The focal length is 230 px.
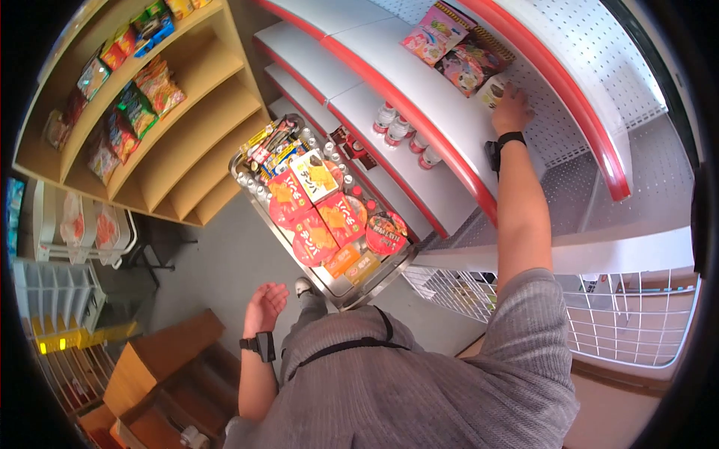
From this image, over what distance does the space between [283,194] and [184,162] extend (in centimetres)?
72.8

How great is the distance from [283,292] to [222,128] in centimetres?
91.6

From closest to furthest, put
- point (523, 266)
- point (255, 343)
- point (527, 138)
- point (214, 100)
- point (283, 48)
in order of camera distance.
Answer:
point (523, 266)
point (255, 343)
point (527, 138)
point (283, 48)
point (214, 100)

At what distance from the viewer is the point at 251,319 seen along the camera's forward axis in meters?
0.439

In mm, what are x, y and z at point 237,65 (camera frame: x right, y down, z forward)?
(-469, -601, 650)

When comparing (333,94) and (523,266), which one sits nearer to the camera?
(523,266)

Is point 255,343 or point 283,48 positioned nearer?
point 255,343

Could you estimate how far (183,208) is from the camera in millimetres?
1110

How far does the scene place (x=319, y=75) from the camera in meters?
0.770

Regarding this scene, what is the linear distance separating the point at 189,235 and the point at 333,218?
4.609 feet

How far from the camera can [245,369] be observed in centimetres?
37.6

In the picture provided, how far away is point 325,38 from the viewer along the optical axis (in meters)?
0.487

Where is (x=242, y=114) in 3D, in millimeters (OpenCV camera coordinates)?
(-592, -539, 974)

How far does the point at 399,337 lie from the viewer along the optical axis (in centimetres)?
47.1

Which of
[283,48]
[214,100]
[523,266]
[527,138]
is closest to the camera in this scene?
[523,266]

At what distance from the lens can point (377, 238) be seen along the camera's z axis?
2.393ft

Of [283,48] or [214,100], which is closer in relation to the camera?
[283,48]

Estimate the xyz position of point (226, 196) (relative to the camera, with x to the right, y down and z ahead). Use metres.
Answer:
(-0.960, -0.178, 1.467)

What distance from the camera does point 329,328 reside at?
0.485 meters

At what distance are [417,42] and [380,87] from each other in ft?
0.665

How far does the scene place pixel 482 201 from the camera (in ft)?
1.521

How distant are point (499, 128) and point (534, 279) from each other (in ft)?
1.172

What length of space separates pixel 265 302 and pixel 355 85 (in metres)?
0.789
